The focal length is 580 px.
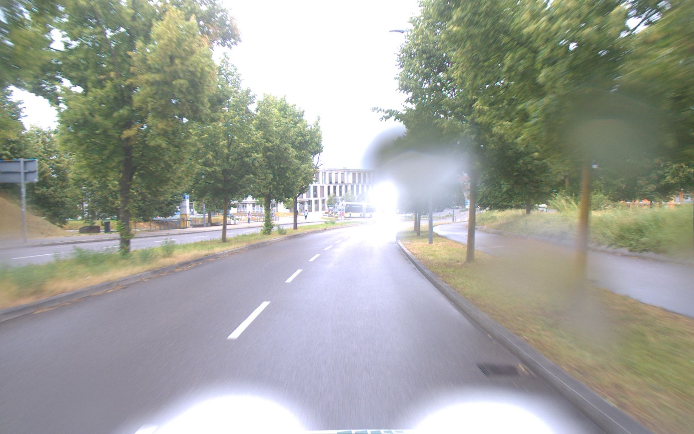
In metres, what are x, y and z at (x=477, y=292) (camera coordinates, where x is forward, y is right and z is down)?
(10.46, 2.24, 1.35)

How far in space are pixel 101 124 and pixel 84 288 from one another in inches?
219

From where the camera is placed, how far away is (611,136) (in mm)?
6676

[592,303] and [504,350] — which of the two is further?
[592,303]

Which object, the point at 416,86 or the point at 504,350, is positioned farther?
the point at 416,86

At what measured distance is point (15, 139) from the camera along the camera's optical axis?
854cm

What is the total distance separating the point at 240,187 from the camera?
92.8 ft

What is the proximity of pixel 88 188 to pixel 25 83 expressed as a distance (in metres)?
38.6

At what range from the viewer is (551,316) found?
787cm

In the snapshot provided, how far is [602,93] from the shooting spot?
20.4 feet

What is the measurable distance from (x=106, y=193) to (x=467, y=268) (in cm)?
3629

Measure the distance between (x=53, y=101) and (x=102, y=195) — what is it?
29.5 metres

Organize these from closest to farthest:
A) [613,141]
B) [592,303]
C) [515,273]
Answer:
[613,141], [592,303], [515,273]

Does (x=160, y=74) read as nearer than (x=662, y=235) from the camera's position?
Yes

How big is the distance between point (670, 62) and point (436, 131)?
12.3m

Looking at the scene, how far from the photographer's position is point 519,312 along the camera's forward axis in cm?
819

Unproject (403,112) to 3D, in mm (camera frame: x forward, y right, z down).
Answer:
(17088, 1491, -2818)

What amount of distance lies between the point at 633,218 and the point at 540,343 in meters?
13.5

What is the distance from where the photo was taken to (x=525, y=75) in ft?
27.0

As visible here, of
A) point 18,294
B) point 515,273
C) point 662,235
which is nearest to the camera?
point 18,294

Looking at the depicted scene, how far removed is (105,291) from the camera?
11048 millimetres

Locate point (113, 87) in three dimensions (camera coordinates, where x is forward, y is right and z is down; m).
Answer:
(14.89, -6.10, -3.07)

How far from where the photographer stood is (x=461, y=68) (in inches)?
371
